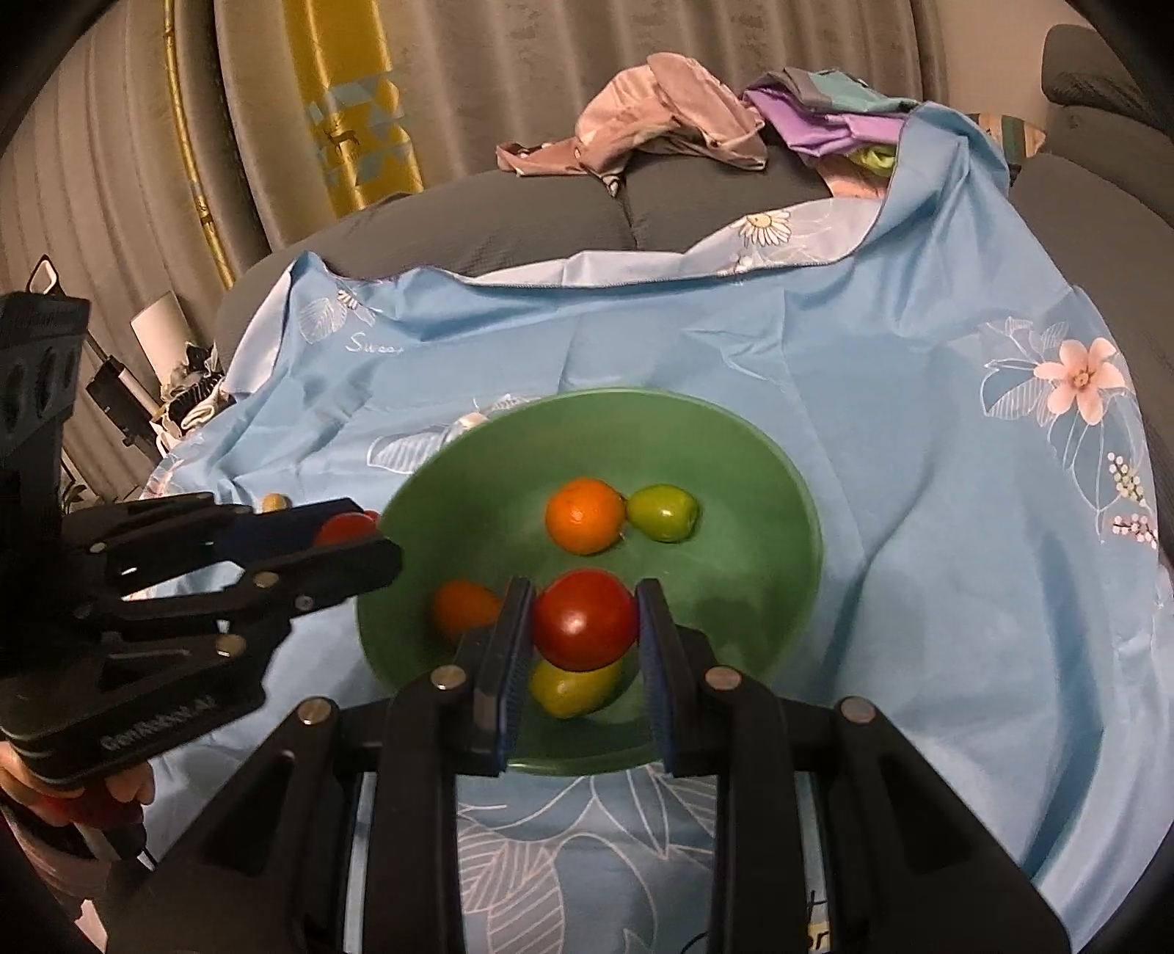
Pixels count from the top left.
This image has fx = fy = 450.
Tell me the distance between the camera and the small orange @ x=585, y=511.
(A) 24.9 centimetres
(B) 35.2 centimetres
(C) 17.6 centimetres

(A) 24.9 centimetres

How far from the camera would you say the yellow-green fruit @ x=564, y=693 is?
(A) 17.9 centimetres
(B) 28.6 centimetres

(A) 17.9 centimetres

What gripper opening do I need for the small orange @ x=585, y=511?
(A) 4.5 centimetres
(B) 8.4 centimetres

(A) 4.5 centimetres

